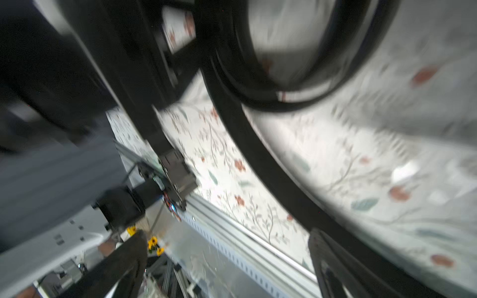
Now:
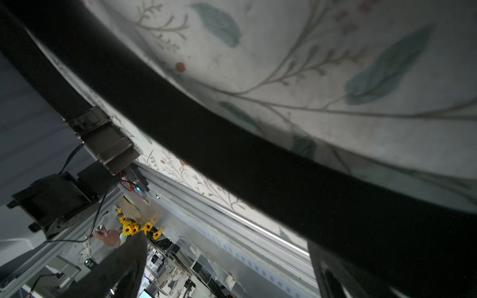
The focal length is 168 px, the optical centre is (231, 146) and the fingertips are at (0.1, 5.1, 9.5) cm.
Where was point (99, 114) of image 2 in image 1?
[178, 154]
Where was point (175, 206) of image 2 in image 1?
[208, 229]
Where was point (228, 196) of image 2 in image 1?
[270, 231]
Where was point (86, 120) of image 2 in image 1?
[170, 158]
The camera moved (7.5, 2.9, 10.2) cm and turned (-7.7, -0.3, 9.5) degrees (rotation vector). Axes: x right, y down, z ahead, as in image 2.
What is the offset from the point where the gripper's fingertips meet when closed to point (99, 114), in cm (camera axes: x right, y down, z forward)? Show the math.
Match in image 1: (178, 154)
Lens distortion: small
Without the rotation = (178, 154) rotated by (7.7, 0.3, -9.5) degrees = (179, 140)
Parallax in x = 179 - 99 = 80 px
Pixels from centre = 179 - 231 = -52 px
Depth = (focal length × move right - pixels from centre × move ahead) / parallax = (168 × 7.5 - (-52) × 10.2) / 80 = (1260 - (-530.4)) / 80 = 1790.4 / 80 = 22.4 cm
Right of the camera ≈ -17.6 cm
Down from the camera ≈ -3.9 cm
Offset = (right, down, depth) - fingertips = (-17.6, -3.9, 22.4) - (0.1, 5.1, 9.5) = (-17.7, -9.0, 12.9) cm
Between the fingers? no
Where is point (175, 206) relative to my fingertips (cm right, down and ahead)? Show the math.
Match in image 1: (208, 229)
Lens distortion: small
Without the rotation = (208, 229) rotated by (7.7, 0.3, -9.5) degrees = (222, 205)
Parallax in x = 222 - 175 = 47 px
Pixels from centre = 222 - 231 = -9 px
Depth = (focal length × move right - pixels from centre × move ahead) / parallax = (168 × 7.5 - (-9) × 10.2) / 47 = (1260 - (-91.8)) / 47 = 1351.8 / 47 = 28.8 cm
Right of the camera ≈ -9.6 cm
Down from the camera ≈ 9.7 cm
Offset = (right, down, depth) - fingertips = (-9.6, 9.7, 28.8) - (0.1, 5.1, 9.5) = (-9.7, 4.6, 19.3) cm
Between the fingers? no
